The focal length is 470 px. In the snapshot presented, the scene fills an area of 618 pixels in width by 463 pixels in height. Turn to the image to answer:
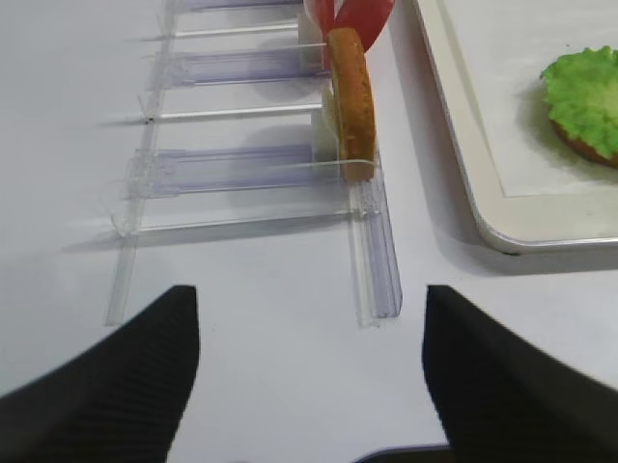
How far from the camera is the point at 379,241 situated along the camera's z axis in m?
0.32

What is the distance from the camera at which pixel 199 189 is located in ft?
1.15

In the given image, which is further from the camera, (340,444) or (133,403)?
(340,444)

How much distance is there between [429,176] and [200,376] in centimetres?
20.7

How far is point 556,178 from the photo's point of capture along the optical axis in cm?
33.8

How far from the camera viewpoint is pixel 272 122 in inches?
15.13

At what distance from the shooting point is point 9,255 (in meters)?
0.33

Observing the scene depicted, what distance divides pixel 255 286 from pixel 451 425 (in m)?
0.21

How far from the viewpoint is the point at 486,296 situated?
11.59 inches

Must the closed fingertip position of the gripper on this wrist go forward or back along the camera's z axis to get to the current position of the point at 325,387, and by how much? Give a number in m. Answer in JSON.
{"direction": "forward", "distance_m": 0.147}

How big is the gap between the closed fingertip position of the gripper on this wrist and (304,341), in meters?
0.17

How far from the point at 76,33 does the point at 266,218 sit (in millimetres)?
293

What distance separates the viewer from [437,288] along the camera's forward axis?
114 millimetres

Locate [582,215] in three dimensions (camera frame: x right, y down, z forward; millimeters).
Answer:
(183, 4, 321)

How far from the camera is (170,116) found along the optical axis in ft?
1.29

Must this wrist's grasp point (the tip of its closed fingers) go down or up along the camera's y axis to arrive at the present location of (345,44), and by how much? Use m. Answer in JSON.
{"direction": "up", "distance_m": 0.125}

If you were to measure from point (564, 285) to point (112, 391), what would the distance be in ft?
0.96

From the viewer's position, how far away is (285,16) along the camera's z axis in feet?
1.51

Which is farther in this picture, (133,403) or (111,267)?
(111,267)

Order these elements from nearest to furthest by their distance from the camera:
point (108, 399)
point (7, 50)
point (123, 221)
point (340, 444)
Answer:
point (108, 399) → point (340, 444) → point (123, 221) → point (7, 50)

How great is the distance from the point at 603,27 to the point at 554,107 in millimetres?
146

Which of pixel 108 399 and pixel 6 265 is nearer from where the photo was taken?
pixel 108 399

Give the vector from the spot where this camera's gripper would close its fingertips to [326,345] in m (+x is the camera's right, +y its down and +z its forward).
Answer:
(0.009, 0.053, 0.160)

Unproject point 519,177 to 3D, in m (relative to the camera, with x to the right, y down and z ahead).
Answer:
(0.149, -0.023, 0.340)

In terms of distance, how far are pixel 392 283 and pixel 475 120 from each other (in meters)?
0.16

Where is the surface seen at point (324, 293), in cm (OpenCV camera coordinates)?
(0.9, 5.4, 30.0)

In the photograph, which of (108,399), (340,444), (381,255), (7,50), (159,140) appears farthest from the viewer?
(7,50)
